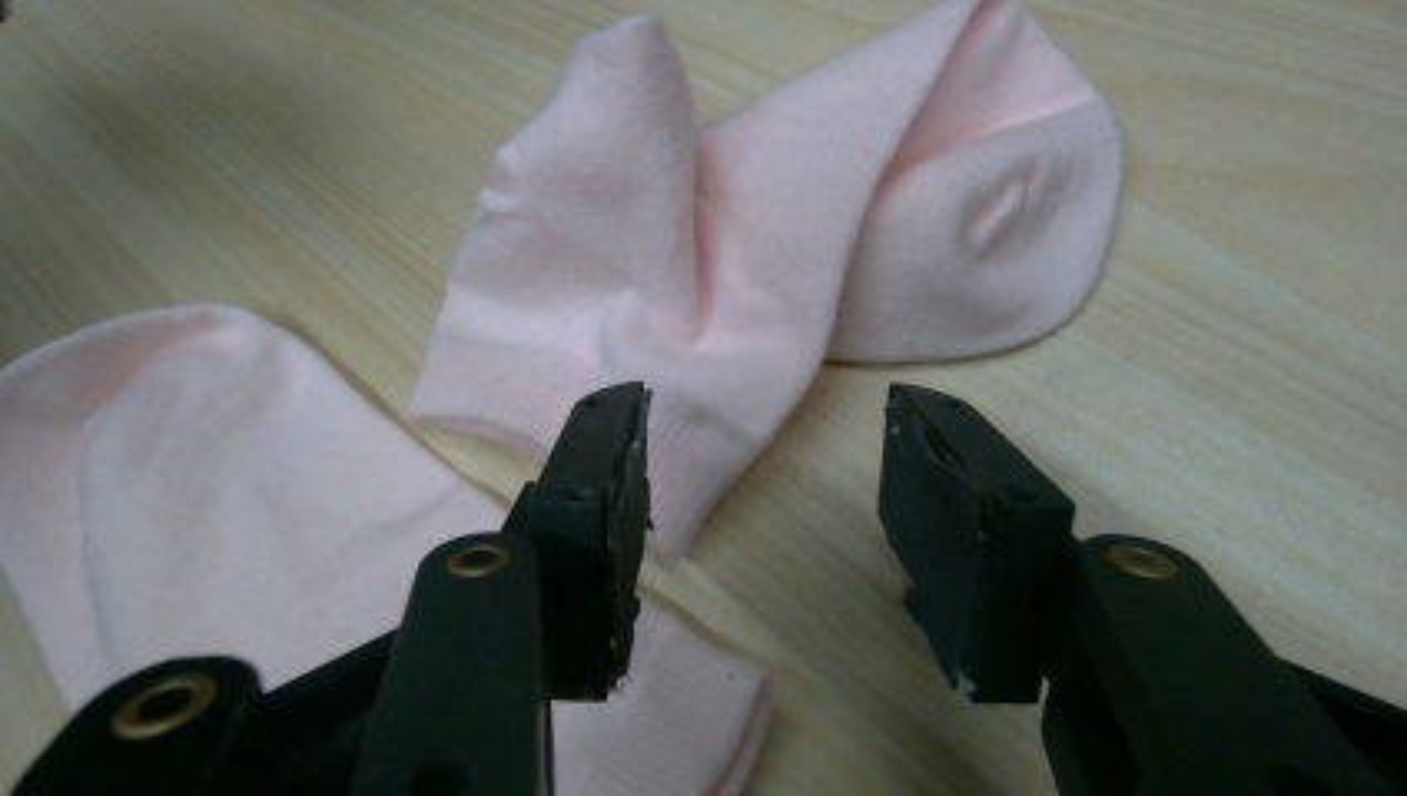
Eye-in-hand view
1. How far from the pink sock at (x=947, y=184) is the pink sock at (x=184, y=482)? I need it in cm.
15.6cm
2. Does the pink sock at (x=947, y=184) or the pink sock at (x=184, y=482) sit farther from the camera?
the pink sock at (x=184, y=482)
